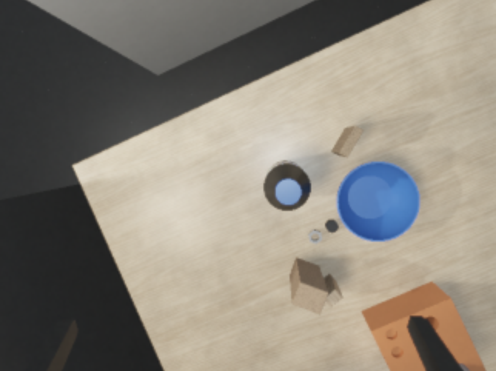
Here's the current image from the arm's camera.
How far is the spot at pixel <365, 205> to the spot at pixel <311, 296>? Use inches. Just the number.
6.7
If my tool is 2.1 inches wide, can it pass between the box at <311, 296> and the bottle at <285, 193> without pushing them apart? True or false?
true
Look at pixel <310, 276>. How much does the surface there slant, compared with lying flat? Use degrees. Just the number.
90
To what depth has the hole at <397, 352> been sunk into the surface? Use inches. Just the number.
0.3
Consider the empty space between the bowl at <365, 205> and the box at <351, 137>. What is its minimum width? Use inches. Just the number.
0.9
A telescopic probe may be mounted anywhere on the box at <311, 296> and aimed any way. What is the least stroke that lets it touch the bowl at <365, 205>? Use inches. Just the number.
3.0
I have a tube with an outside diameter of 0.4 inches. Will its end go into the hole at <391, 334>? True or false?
true
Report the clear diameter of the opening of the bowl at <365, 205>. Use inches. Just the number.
4.3
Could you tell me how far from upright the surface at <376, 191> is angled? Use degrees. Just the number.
90
